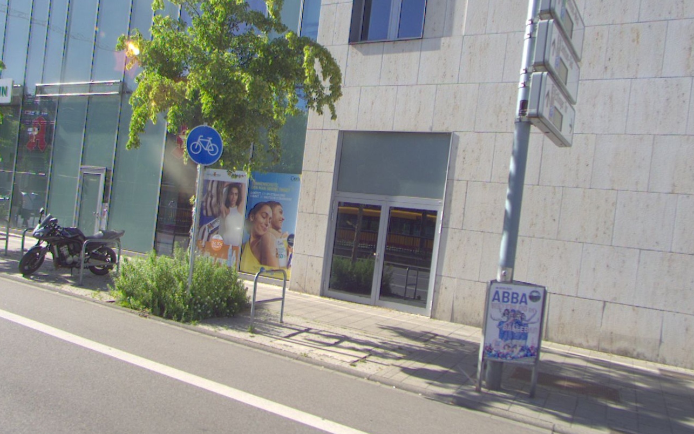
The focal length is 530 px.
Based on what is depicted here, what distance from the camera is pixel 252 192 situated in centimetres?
1302

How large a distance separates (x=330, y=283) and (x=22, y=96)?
43.7ft

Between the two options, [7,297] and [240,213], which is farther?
[240,213]

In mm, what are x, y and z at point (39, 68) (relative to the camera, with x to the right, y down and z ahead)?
(-10350, -4800, 17173)

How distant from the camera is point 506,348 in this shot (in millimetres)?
6290

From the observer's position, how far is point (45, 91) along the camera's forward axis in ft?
55.5

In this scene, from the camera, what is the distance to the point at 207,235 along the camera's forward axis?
13.6 meters

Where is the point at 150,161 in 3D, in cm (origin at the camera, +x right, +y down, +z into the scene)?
(-551, -151, 1454)

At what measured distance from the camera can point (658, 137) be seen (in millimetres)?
9268

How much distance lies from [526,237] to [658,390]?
11.1 ft

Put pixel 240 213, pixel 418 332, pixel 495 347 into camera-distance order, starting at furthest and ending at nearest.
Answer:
pixel 240 213 → pixel 418 332 → pixel 495 347

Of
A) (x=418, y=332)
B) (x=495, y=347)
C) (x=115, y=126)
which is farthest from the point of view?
(x=115, y=126)

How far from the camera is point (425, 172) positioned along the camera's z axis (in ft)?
36.1

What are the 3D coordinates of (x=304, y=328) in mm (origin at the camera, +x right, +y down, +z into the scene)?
(-690, 1704, 8387)

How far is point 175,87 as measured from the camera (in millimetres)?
8261

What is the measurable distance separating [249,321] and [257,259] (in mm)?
4419

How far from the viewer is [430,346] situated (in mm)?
8111

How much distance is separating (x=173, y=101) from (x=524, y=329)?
6244 mm

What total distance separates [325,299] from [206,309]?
360cm

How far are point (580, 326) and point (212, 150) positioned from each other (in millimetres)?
6861

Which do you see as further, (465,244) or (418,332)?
(465,244)

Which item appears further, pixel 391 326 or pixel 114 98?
pixel 114 98

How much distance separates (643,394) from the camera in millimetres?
7055
